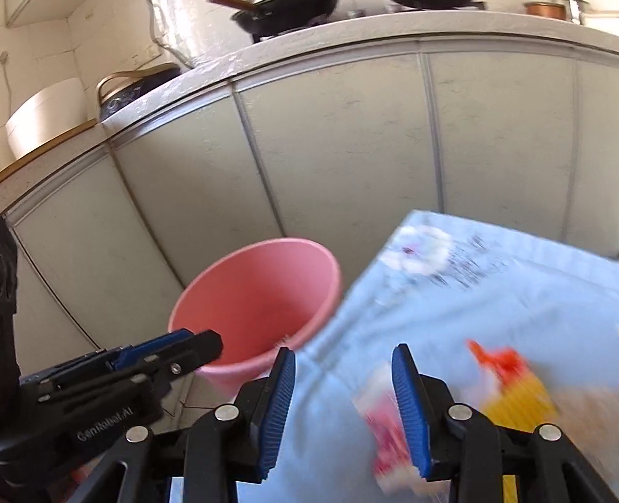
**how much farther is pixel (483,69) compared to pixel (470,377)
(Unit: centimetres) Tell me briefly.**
Depth-wise, pixel (483,69) exceeds pixel (470,377) by 28.8cm.

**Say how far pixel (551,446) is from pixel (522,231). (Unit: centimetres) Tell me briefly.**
Taking depth into account, pixel (551,446) and pixel (522,231) are 83.9cm apart.

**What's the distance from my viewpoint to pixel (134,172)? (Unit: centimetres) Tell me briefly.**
Measured from the camera, pixel (134,172) is 71.4cm away.

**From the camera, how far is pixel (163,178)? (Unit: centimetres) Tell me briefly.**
The camera is separated from pixel (163,178) by 72.1cm.

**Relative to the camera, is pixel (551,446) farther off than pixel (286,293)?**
no

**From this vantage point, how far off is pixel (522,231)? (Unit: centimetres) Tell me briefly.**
Looking through the camera, pixel (522,231) is about 70.2cm away.

